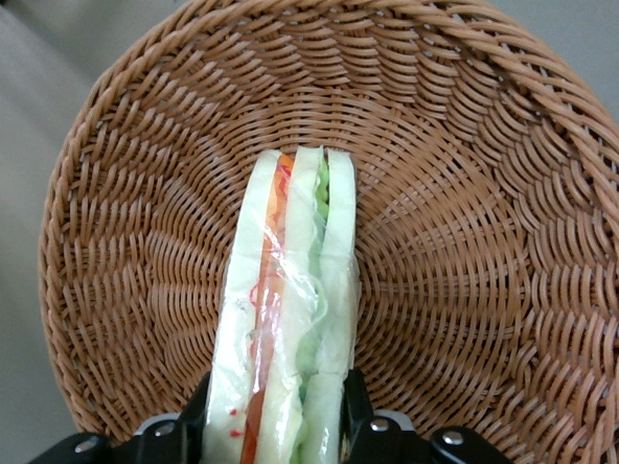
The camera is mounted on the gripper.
The estimated depth of the sandwich at pixel column 287, row 350 from the camera is 134mm.
The spot at column 435, row 15 has a depth from the camera of 160mm.
In the comparison between the spot at column 520, row 175 and the spot at column 160, row 278, the closer to the camera is the spot at column 520, row 175.
In this photo, of the spot at column 442, row 100 and the spot at column 280, row 344, the more distant one is the spot at column 442, row 100.
The spot at column 158, row 253 lies at roughly 252mm from the camera.
The camera sees the spot at column 125, row 194 at a depth of 237mm.
